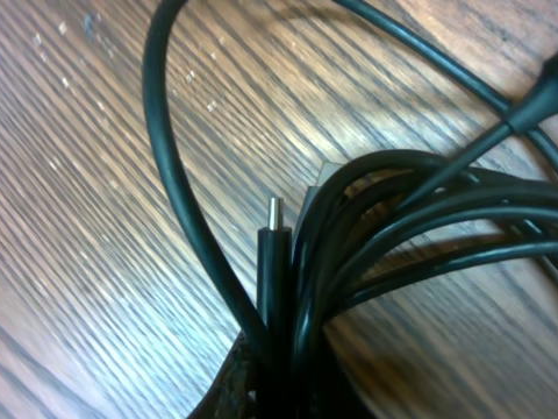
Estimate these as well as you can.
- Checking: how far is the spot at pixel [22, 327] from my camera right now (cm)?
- 13.6 centimetres.
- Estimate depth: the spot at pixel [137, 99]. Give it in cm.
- 12.8 centimetres.
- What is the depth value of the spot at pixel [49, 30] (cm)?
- 13.7 centimetres.
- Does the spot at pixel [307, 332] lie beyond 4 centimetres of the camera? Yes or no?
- Yes.
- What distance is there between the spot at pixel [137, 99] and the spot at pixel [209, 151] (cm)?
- 3.2 centimetres.
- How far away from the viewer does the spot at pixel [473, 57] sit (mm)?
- 104 millimetres.
